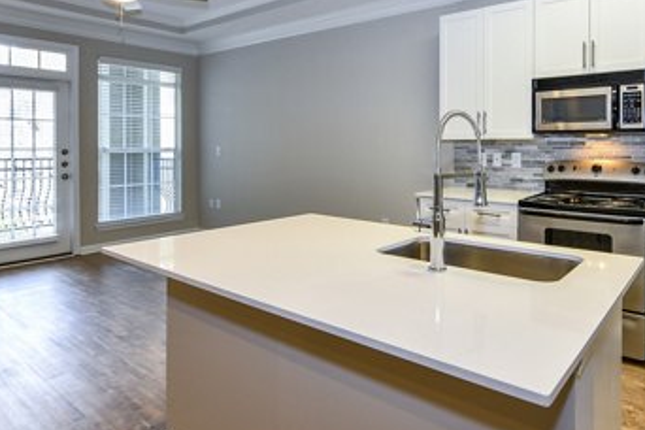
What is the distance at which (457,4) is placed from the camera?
377 centimetres

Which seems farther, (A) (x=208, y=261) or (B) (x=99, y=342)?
(B) (x=99, y=342)

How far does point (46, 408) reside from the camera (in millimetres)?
2732

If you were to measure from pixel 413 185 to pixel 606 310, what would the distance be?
3202 mm

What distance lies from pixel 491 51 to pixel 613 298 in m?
2.53

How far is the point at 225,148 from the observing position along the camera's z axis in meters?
6.43

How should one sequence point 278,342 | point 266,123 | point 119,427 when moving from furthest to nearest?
point 266,123 > point 119,427 > point 278,342

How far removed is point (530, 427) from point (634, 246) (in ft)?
6.45

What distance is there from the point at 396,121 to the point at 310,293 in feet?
10.6

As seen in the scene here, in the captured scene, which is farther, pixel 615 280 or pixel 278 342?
pixel 278 342

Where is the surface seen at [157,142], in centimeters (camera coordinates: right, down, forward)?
(-210, -100, 649)

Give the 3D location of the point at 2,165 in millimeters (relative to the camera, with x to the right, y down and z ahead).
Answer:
(-3172, -563, 5294)

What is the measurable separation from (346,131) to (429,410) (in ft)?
12.6

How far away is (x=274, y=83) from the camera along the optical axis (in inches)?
222

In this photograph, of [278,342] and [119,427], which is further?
[119,427]

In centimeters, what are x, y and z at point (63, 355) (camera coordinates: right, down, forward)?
(-155, 82, 331)

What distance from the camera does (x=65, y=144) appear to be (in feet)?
18.6

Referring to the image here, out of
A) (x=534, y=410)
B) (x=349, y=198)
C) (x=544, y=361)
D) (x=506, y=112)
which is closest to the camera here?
(x=544, y=361)

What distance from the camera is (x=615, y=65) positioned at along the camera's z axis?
2.67 metres

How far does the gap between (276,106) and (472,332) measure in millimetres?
4912

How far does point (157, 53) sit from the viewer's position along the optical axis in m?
6.24

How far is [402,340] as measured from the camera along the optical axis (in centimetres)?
107

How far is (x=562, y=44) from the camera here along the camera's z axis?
2.88 m
